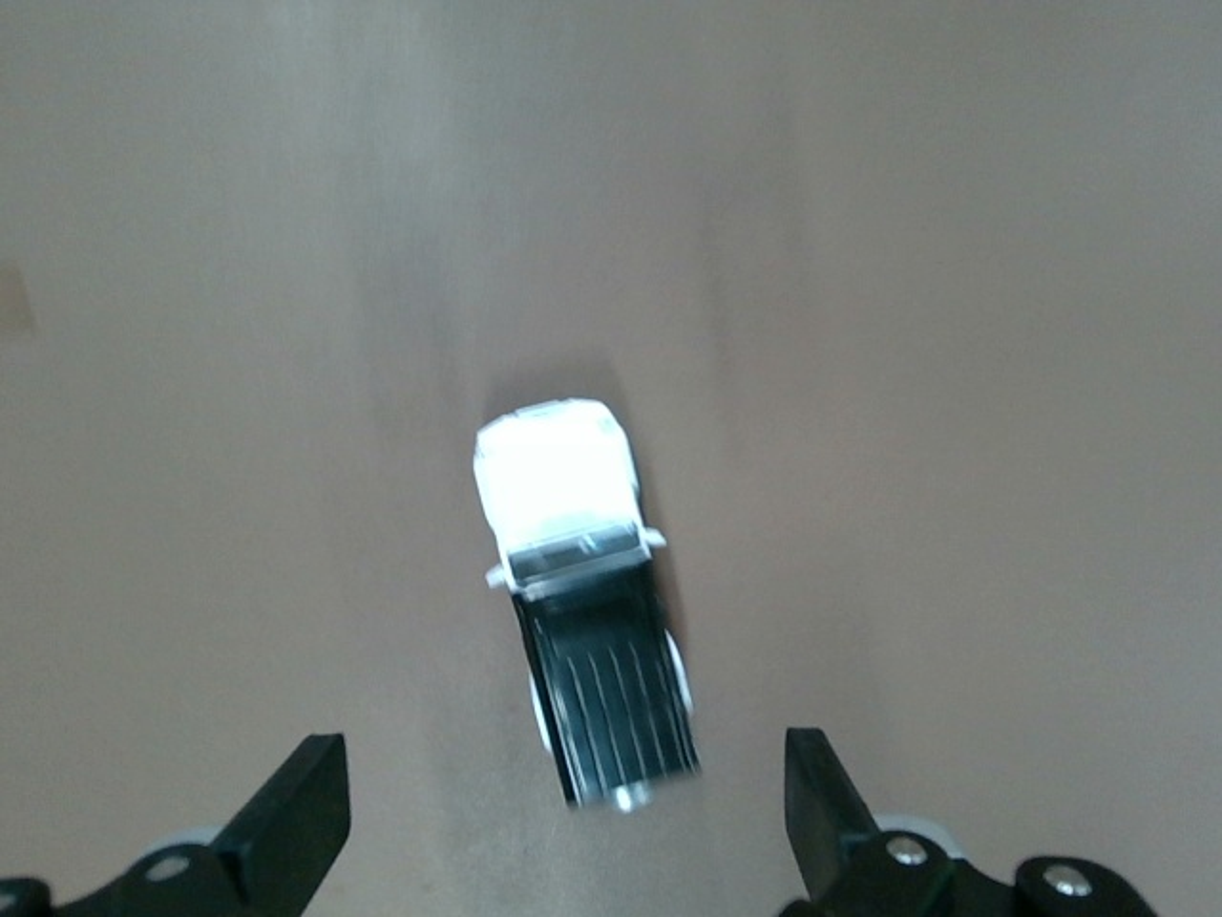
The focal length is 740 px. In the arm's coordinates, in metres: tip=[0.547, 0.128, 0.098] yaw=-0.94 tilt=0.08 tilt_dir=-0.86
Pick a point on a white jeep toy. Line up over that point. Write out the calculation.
White jeep toy: pixel (579, 612)
Where the gripper would land: (566, 647)
Error right in the image ~ 0.004 m
Error up in the image ~ 0.011 m
Image right, in the arm's axes = (cos(yaw), sin(yaw)) = (cos(-0.94), sin(-0.94)) = (0.590, -0.808)
Image up, in the arm's axes = (-sin(yaw), cos(yaw)) = (0.808, 0.590)
Move = error right * image right + error up * image up = 0.004 * (0.590, -0.808) + 0.011 * (0.808, 0.590) = (0.011, 0.003) m
Target = tip + move = (0.547, 0.128) + (0.011, 0.003) = (0.558, 0.131) m
Distance to move = sqrt(0.011**2 + 0.003**2) = 0.011 m
Lined up to begin with (within 0.02 m)? 0.011 < 0.02, so yes
